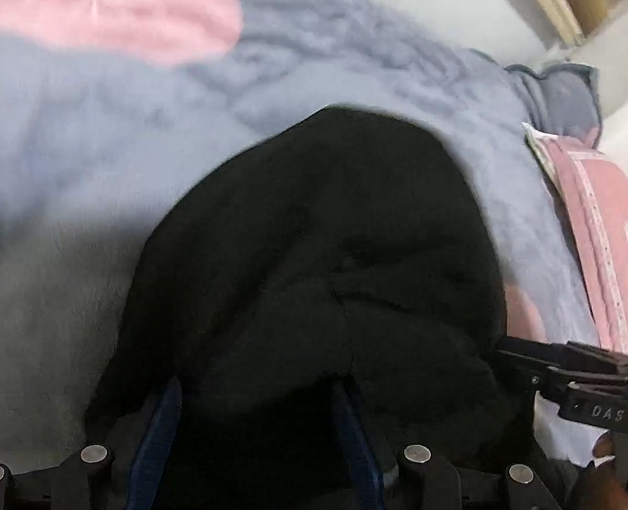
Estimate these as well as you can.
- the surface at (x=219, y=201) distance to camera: 127 mm
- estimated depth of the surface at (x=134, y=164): 146 mm
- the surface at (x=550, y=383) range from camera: 178 mm
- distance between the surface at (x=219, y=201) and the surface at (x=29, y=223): 77 mm
